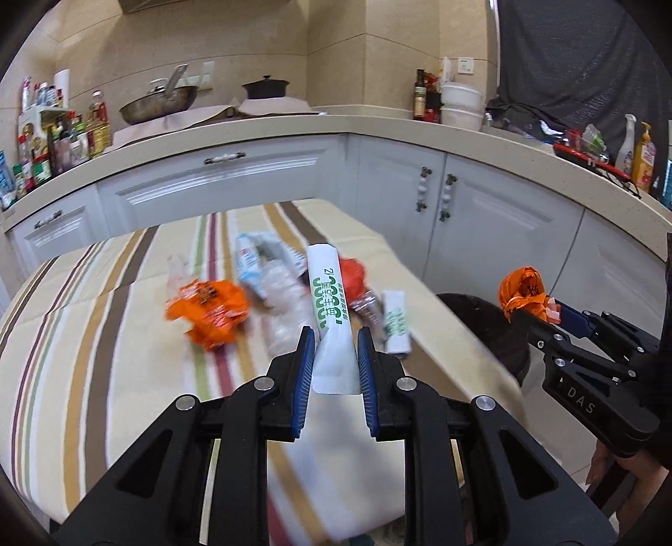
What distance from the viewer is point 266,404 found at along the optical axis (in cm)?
7.1

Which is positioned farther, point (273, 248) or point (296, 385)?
point (273, 248)

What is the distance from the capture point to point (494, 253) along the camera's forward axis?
0.488 meters

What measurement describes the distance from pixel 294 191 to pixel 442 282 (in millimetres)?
526

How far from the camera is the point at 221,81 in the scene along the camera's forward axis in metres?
0.861

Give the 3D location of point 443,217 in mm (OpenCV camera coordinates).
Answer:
(250, -127, 564)

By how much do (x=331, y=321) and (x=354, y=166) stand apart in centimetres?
79.0

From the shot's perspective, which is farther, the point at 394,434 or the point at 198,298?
the point at 198,298

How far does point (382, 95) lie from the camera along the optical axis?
0.830 metres

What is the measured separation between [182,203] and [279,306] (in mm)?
611

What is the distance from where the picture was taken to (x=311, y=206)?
0.489m

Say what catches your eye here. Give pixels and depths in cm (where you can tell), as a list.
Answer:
- flat white tube [329, 303]: 13.0 cm
- striped cloth counter [84, 336]

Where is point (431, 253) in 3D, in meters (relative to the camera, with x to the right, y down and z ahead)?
(0.251, -0.048, 0.657)

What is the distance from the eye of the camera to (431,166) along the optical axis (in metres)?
0.559

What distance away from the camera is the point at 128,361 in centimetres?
17.2

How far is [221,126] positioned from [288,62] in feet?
2.572

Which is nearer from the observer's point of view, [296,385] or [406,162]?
[296,385]

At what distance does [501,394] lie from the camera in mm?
160
